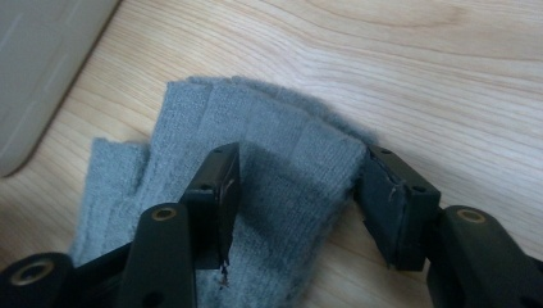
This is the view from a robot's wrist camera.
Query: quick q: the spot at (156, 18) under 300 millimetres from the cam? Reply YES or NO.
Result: YES
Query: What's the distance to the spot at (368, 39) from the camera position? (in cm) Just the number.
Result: 12.2
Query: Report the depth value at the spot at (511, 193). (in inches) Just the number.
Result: 3.7
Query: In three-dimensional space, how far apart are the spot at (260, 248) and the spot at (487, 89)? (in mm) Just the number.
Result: 101
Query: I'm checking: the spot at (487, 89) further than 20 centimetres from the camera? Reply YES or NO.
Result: NO
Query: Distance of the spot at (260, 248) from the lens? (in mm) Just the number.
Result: 88
